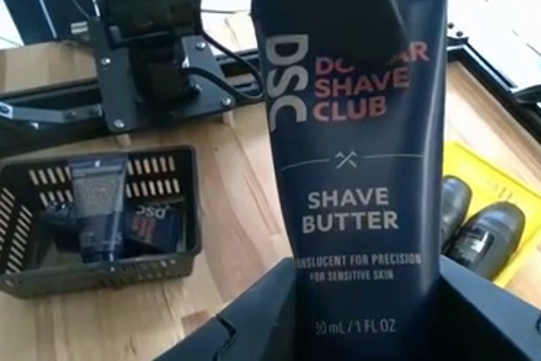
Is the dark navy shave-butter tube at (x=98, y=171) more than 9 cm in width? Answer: no
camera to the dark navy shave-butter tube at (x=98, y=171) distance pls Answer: 37.9 cm
